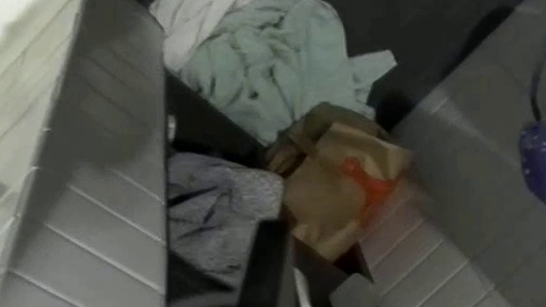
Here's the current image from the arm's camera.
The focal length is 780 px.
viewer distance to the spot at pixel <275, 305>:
12.7 centimeters
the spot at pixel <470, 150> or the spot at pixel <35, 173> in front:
the spot at pixel <35, 173>
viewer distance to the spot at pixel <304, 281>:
110.0 centimeters
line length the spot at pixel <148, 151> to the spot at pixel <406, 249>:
50.2 centimeters
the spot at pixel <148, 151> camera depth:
90.2 centimeters
